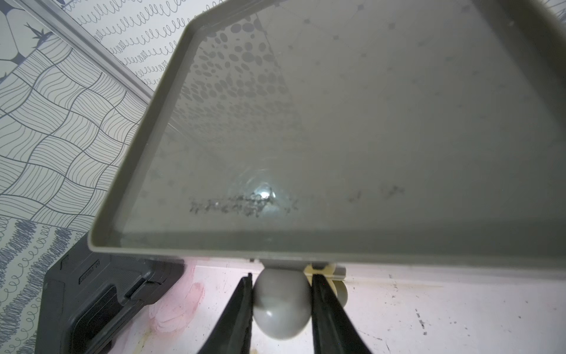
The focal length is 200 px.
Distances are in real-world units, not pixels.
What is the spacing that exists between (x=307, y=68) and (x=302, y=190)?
0.066m

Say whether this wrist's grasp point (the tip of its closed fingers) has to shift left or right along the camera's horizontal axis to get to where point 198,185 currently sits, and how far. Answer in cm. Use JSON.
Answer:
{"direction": "left", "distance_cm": 4.2}

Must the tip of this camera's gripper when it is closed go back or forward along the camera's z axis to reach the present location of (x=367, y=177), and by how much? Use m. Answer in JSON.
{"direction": "back", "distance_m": 0.026}

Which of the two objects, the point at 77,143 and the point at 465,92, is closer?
the point at 465,92

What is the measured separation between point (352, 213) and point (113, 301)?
0.394m

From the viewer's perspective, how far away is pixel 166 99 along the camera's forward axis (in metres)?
0.153

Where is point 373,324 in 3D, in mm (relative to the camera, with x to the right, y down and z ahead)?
(100, 151, 212)

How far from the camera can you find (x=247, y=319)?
0.273 ft

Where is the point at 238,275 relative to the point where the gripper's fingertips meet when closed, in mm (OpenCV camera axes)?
(-61, 90, 196)

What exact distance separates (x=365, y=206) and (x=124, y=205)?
0.129m

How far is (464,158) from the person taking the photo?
0.203ft

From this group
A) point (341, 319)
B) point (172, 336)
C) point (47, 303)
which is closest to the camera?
point (341, 319)

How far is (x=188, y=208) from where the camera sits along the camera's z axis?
9.5cm

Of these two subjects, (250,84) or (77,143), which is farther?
(77,143)

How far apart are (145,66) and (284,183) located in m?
0.531

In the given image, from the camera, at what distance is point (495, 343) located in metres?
0.176

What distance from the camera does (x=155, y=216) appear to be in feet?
0.333

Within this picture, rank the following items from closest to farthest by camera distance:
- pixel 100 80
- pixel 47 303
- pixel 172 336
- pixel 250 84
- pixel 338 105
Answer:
pixel 338 105 < pixel 250 84 < pixel 172 336 < pixel 47 303 < pixel 100 80

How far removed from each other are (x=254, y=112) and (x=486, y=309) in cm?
26.8

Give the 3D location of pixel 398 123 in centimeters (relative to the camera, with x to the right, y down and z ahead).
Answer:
(4.5, -1.7, 7.5)

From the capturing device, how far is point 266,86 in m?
0.114

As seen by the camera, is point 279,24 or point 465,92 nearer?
point 465,92

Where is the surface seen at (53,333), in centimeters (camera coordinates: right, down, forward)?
(-33.7, 22.3, 29.5)

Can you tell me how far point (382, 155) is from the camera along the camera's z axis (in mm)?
72

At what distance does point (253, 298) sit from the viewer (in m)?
0.088

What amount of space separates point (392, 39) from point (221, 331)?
133mm

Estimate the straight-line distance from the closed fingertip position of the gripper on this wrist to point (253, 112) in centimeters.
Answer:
8.3
